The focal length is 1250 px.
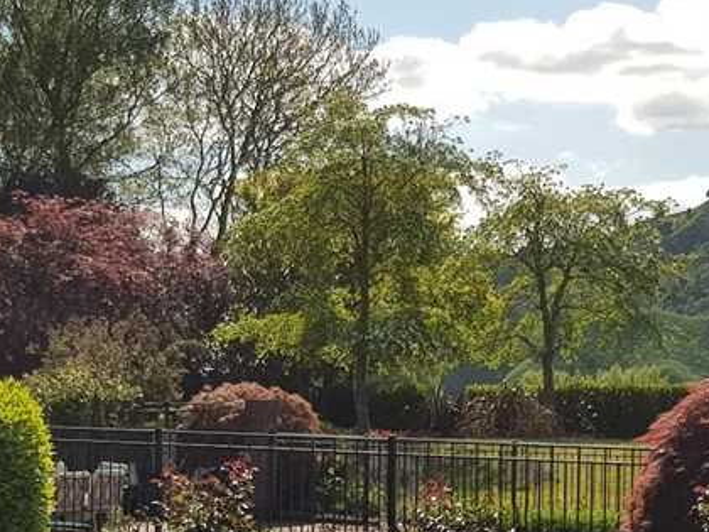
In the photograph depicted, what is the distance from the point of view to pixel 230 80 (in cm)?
3812

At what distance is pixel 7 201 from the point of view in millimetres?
34663

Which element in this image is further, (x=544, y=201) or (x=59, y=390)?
(x=544, y=201)

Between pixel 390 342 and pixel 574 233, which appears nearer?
pixel 390 342

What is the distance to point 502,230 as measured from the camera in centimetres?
3412

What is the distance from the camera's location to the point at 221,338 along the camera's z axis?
26677 millimetres

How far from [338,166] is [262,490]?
10.6m

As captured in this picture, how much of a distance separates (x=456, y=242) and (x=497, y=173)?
3275 mm

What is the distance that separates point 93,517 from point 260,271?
1565 centimetres

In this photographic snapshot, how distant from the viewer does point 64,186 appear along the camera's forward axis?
35458 millimetres

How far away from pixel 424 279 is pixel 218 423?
10089 mm

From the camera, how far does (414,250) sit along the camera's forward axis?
2584 cm

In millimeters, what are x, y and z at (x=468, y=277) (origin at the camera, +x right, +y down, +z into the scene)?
(2529, 270, 28289)

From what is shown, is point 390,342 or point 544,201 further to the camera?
point 544,201

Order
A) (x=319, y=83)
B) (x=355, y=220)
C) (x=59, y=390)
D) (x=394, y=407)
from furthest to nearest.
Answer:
(x=319, y=83)
(x=394, y=407)
(x=355, y=220)
(x=59, y=390)

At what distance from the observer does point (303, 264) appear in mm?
26429

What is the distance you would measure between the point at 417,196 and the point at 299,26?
14.5 m

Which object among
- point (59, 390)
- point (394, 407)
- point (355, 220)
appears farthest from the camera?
point (394, 407)

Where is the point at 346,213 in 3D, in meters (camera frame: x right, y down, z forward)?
(-0.16, -1.06, 25.67)

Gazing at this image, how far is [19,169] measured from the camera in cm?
3630

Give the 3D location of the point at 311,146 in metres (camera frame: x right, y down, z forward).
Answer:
(-0.88, -2.42, 25.42)

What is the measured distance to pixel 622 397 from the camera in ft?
107

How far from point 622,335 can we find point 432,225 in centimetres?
1132
